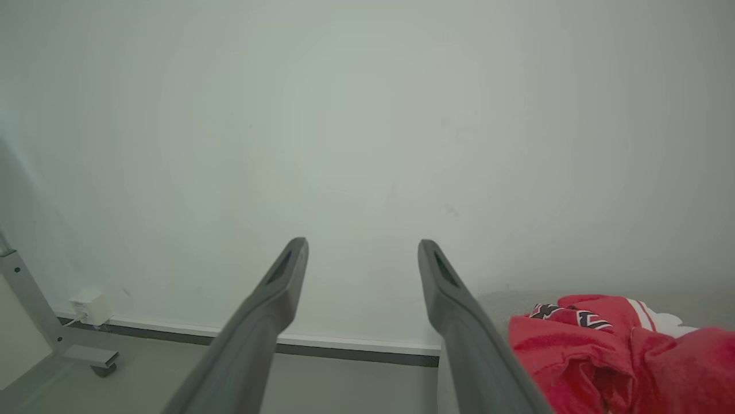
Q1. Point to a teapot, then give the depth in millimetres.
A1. Not visible

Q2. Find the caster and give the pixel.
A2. <103, 371>

